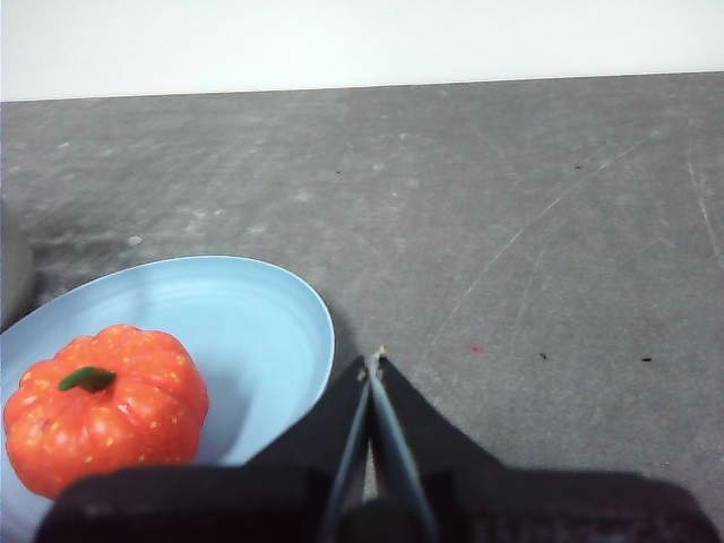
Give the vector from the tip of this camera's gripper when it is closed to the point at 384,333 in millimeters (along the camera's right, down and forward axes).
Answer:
(8, 13, 176)

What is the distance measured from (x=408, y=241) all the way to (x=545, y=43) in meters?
0.46

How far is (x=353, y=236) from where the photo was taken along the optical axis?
1.323 ft

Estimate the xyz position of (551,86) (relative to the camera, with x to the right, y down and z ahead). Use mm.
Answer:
(234, -239, 667)

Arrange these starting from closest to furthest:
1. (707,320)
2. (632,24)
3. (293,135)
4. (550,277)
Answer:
(707,320) → (550,277) → (293,135) → (632,24)

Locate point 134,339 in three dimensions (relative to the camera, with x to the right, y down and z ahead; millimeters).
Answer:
(-107, 32, 231)

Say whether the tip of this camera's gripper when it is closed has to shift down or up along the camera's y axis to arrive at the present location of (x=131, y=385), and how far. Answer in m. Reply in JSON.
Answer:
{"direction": "down", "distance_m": 0.020}

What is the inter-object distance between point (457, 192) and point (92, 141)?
46.9 centimetres

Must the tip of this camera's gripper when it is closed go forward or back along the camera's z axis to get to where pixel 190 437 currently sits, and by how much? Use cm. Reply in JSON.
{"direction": "forward", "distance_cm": 7.6}

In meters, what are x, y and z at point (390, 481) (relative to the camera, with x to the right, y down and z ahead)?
(0.004, 0.040, 0.097)

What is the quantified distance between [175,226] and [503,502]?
1.413 feet

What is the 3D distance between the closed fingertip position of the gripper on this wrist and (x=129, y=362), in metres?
0.13

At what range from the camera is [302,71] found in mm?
751

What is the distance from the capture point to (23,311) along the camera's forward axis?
12.81 inches

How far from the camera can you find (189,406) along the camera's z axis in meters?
0.21

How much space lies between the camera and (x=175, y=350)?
23.3 centimetres

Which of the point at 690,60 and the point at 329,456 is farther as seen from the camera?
the point at 690,60

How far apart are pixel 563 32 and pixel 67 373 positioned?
0.69m

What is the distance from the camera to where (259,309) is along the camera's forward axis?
329 mm

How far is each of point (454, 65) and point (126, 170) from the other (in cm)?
45.1

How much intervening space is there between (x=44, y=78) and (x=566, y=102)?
0.78m

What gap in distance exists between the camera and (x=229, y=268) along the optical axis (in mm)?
343

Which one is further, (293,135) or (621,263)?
(293,135)

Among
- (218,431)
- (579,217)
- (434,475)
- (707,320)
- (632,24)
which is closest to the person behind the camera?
(434,475)

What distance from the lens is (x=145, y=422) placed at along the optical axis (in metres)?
0.19

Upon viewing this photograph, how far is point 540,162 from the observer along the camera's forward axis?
1.586 ft

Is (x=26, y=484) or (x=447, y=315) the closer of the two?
(x=26, y=484)
